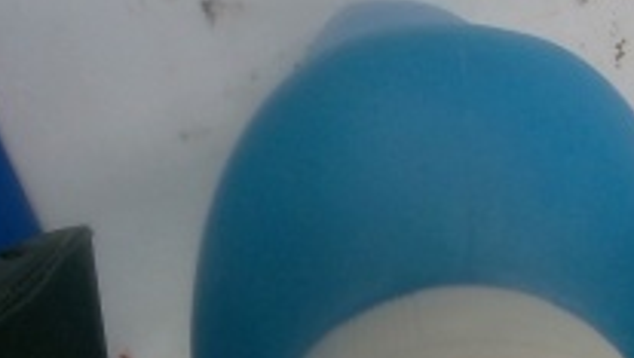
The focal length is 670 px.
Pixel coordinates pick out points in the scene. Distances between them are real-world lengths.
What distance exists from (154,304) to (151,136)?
2.46 inches

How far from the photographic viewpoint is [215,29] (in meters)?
0.22

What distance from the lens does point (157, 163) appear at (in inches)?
9.05

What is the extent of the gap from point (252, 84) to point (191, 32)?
2.6cm

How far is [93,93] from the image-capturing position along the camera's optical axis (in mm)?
225

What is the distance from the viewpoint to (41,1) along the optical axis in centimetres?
21.9

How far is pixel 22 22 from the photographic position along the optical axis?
0.22 meters

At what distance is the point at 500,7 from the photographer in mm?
211

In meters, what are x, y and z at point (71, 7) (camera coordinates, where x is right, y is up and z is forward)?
(-0.079, 0.055, 0.219)

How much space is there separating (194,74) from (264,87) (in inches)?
0.92

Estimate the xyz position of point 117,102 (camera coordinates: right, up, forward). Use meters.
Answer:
(-0.066, 0.025, 0.226)

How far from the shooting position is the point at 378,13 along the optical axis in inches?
8.41

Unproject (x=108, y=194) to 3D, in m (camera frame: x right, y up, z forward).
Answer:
(-0.072, -0.005, 0.233)

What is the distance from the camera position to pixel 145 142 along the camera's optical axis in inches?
8.99

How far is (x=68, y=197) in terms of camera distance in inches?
9.23
